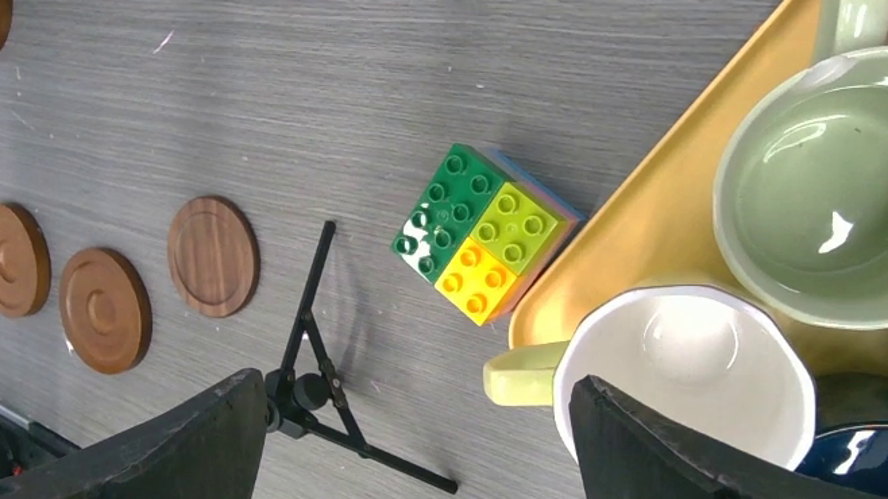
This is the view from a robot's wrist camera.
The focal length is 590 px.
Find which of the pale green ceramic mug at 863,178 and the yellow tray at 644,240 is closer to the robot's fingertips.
yellow tray
